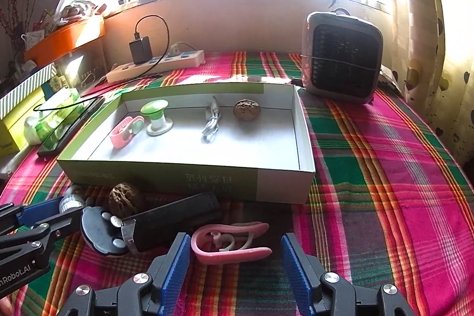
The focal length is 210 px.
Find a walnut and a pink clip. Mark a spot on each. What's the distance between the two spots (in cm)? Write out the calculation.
Walnut: pixel (125, 201), depth ≈ 13.2 cm
Pink clip: pixel (210, 233), depth ≈ 12.6 cm
Offset across the image ≈ 6.4 cm
Depth offset = 13.2 − 12.6 = 0.6 cm
Straight-line distance = √(offset across the image² + depth offset²) = √(6.4² + 0.6²) = 6.4 cm
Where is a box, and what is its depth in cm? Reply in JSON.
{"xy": [262, 159], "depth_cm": 18.6}
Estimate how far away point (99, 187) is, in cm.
17.6
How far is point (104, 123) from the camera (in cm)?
22.5
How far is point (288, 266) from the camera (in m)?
0.100
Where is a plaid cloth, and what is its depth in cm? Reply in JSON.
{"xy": [392, 211], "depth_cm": 14.0}
